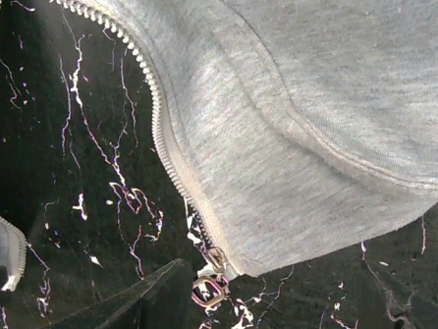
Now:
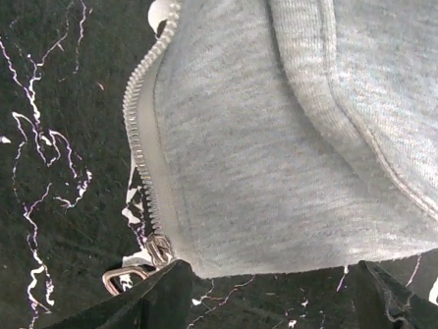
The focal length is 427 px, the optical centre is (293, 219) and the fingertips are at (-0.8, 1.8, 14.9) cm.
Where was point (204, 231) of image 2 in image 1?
[242, 237]
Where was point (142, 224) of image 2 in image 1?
[203, 242]
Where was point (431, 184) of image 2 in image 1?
[377, 151]
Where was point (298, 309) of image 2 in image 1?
[337, 292]
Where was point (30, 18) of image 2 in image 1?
[106, 120]
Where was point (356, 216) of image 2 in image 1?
[349, 198]
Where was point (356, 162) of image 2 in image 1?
[323, 154]
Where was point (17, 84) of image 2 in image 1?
[108, 164]
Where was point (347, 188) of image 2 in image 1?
[334, 176]
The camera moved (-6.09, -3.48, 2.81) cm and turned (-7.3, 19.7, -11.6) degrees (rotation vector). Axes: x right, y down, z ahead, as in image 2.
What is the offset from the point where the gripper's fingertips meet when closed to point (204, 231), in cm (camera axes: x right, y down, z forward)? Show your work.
Match in image 1: (242, 237)
Lens distortion: small
Corrected for the turn = (242, 237) rotated by (7.3, -19.7, 11.6) degrees = (83, 153)
Shift in x = 83 - 204 = -121 px
Pixels from centre = 83 - 293 = -210 px
Depth = (focal length * move right - pixels from centre * move ahead) / shift = (427 * (-6.09) - (-210) * 2.81) / (-121) = (-2600.43 - (-590.1)) / (-121) = -2010.33 / (-121) = 16.6 cm
Right of the camera = (x - centre x) * depth / focal length = (204 - 293) * 16.6 / 427 = -3.5 cm
Down from the camera = (y - centre y) * depth / focal length = (231 - 219) * 16.6 / 427 = 0.5 cm
From the fingertips = (right, down, depth) - fingertips = (-3.5, 0.5, 16.6) - (-0.8, 1.8, 14.9) = (-2.7, -1.3, 1.7) cm
Between the fingers? no
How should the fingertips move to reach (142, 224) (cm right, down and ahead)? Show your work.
Match in image 1: (203, 242)
Lens distortion: small
Corrected for the turn = (203, 242) rotated by (7.3, -19.7, 11.6) degrees = (33, 149)
Shift in x = 33 - 142 = -109 px
Pixels from centre = 33 - 293 = -260 px
Depth = (focal length * move right - pixels from centre * move ahead) / shift = (427 * (-6.09) - (-260) * 2.81) / (-109) = (-2600.43 - (-730.6)) / (-109) = -1869.83 / (-109) = 17.2 cm
Right of the camera = (x - centre x) * depth / focal length = (142 - 293) * 17.2 / 427 = -6.1 cm
Down from the camera = (y - centre y) * depth / focal length = (224 - 219) * 17.2 / 427 = 0.2 cm
From the fingertips = (right, down, depth) - fingertips = (-6.1, 0.2, 17.2) - (-0.8, 1.8, 14.9) = (-5.3, -1.6, 2.3) cm
Between the fingers? no
